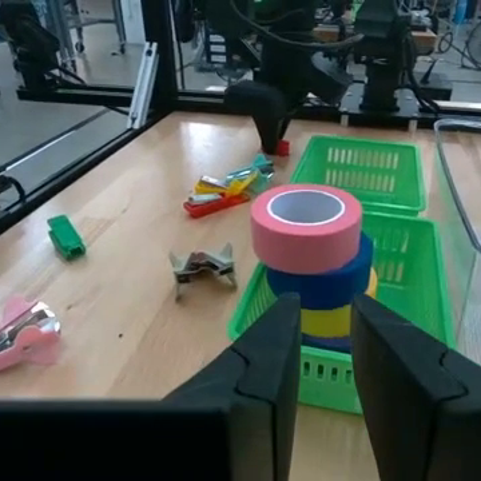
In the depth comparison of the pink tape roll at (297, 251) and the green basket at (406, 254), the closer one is the pink tape roll.
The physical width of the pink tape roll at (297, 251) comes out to 5.6 cm.
